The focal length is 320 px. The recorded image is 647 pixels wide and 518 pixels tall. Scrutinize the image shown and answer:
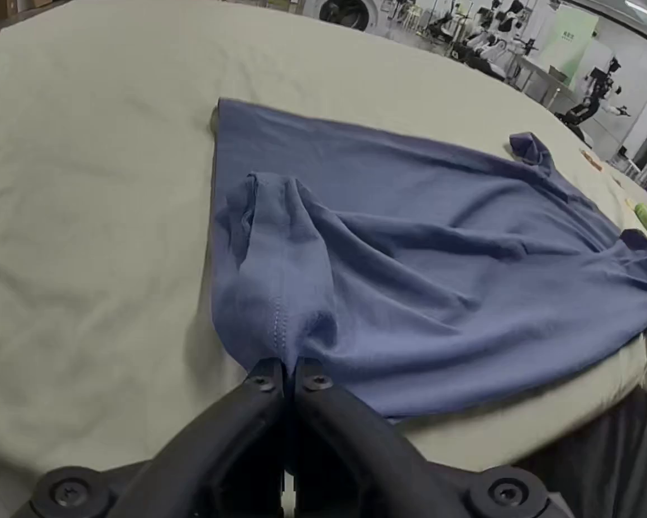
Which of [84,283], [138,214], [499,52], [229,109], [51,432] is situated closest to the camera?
[51,432]

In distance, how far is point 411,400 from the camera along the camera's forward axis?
0.146 meters

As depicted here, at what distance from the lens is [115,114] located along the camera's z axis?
237 mm

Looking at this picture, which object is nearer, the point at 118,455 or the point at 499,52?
the point at 118,455

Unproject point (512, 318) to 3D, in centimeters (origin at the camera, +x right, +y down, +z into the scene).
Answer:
(13.1, 4.3, 19.5)

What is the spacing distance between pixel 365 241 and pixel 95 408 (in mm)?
180

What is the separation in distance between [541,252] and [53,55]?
674 mm

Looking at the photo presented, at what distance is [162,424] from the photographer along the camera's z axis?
4.85 inches

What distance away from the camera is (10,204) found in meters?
0.147

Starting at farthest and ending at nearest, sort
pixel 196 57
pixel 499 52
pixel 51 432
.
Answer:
pixel 499 52 > pixel 196 57 > pixel 51 432

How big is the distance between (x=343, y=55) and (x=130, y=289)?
24.90 inches

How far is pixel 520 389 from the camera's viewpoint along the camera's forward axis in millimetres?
165

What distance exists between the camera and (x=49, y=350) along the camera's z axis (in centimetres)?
11.7

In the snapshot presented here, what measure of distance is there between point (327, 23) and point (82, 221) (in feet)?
3.249

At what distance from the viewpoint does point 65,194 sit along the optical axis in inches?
6.69

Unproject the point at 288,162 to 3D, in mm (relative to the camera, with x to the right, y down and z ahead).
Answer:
(-26, -74, 234)

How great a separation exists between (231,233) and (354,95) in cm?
35.2

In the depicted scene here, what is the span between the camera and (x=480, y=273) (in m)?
0.218

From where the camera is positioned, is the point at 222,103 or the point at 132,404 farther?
the point at 222,103

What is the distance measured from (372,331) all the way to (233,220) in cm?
10.0

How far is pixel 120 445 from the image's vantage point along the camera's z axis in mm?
109

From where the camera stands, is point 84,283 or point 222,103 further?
point 222,103

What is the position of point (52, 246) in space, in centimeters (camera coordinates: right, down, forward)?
(-16.7, -0.3, 14.7)
